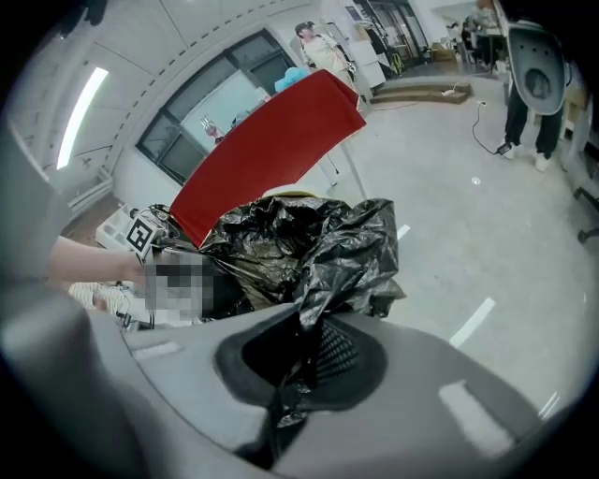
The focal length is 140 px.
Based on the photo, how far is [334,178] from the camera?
1219 mm

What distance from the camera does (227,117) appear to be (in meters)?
2.16

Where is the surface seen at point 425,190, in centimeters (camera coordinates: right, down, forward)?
(78.2, -28.4, 69.5)

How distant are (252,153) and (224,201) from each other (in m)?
0.21

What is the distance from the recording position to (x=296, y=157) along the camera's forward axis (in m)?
0.49

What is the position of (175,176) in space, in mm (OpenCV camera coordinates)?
(-2739, -1299, 2355)

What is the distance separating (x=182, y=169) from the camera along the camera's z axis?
239.2 centimetres

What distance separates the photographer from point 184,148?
217.3 cm

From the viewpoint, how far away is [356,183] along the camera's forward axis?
3.549ft

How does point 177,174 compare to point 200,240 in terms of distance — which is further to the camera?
point 177,174

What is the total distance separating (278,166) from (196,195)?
33.3 centimetres

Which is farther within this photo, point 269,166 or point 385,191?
point 385,191

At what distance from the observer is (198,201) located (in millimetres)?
469

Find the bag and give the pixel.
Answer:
(352, 254)

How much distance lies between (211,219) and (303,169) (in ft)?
1.38

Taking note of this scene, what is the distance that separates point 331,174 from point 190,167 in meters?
3.09

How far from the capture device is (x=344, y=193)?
1.10 m
